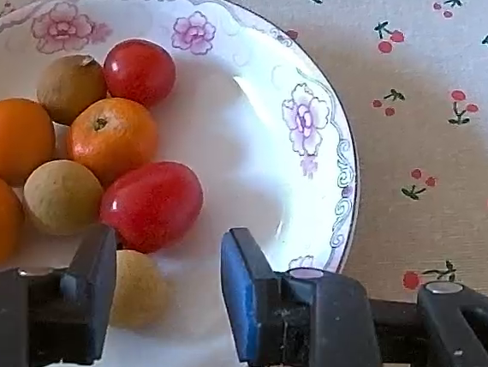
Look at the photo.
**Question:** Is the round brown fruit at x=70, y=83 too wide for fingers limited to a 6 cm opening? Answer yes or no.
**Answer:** no

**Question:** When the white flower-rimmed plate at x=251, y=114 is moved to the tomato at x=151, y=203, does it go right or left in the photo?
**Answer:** left

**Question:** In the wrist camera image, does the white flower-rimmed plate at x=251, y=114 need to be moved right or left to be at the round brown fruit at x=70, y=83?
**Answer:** left

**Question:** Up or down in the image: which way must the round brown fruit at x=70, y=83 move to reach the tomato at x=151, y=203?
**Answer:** down

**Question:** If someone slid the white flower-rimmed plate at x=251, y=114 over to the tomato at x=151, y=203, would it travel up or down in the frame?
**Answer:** down

